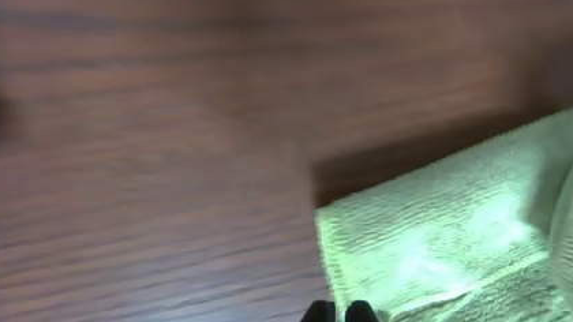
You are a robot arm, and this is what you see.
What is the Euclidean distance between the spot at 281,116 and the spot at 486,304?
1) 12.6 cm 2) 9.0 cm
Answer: 1)
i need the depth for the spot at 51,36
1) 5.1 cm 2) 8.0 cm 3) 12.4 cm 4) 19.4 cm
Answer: 4)
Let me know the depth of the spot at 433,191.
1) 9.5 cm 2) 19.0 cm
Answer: 2)
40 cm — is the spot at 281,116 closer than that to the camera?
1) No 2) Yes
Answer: 2)
